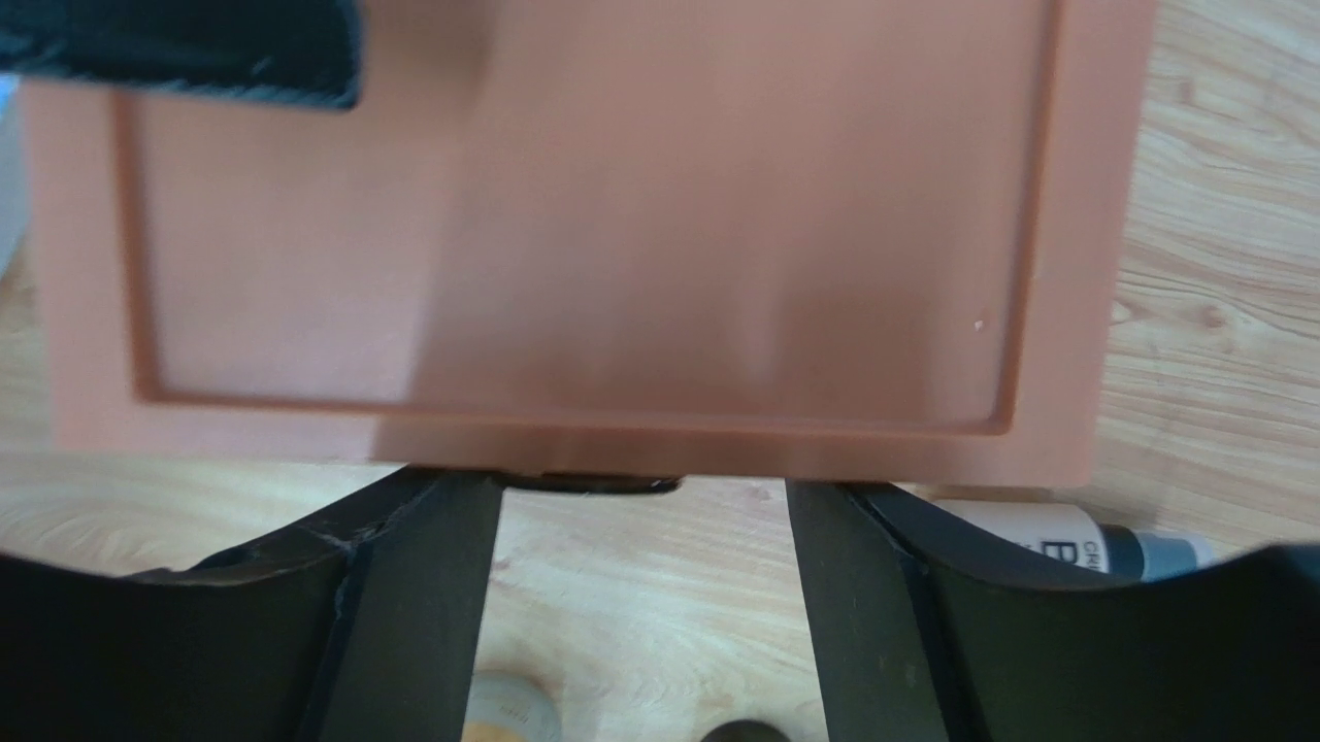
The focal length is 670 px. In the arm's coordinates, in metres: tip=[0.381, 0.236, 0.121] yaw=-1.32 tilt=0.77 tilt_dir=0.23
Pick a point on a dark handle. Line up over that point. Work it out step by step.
Dark handle: at (589, 482)
Where the gripper would land: (648, 445)
Gap right in the picture ≈ -0.010 m
Gap up in the picture ≈ 0.002 m
Picture right, in the arm's axes = (cos(yaw), sin(yaw)) = (cos(-1.32), sin(-1.32)) = (0.248, -0.969)
Picture up, in the arm's axes = (-sin(yaw), cos(yaw)) = (0.969, 0.248)
Move = gap right × picture right + gap up × picture up = -0.010 × (0.248, -0.969) + 0.002 × (0.969, 0.248) = (-0.001, 0.010) m
Target = tip + move = (0.381, 0.236) + (-0.001, 0.010) = (0.380, 0.246) m
Distance to move = √((-0.001)² + 0.010²) = 0.010 m
Lined up to begin with (within 0.02 m)? 0.010 < 0.02, so yes
